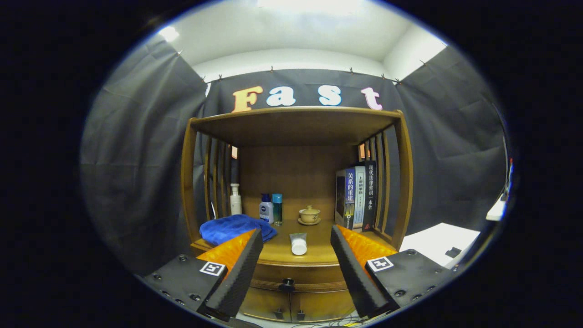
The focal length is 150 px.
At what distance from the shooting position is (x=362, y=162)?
1.523 ft

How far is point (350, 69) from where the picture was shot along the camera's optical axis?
125.7 centimetres

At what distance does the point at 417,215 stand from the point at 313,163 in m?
1.150

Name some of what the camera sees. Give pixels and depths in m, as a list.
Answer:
- countertop (314,255): 0.319 m
- lidded teacup (310,215): 0.544 m
- white tube (299,244): 0.325 m
- drawer (292,275): 0.277 m
- blue towel (234,227): 0.362 m
- wooden cabinet (296,136): 0.515 m

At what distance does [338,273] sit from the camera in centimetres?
26.6

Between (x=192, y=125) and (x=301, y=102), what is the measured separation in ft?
3.325

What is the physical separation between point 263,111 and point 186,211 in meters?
0.354

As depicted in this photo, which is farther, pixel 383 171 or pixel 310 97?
pixel 310 97

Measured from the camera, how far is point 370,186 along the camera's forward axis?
1.460 feet

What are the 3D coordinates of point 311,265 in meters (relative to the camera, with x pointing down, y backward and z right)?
(0.252, -0.276, 0.037)

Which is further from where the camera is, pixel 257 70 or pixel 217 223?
pixel 257 70

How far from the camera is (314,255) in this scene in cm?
31.9

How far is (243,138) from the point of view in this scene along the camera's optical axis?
1.701ft

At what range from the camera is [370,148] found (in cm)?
50.4

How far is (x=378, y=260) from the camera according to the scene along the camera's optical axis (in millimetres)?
63

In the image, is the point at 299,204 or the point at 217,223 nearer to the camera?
the point at 217,223

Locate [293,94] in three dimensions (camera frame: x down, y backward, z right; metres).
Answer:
(-0.758, -1.153, -0.017)

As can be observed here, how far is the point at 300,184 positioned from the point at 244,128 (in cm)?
37.3
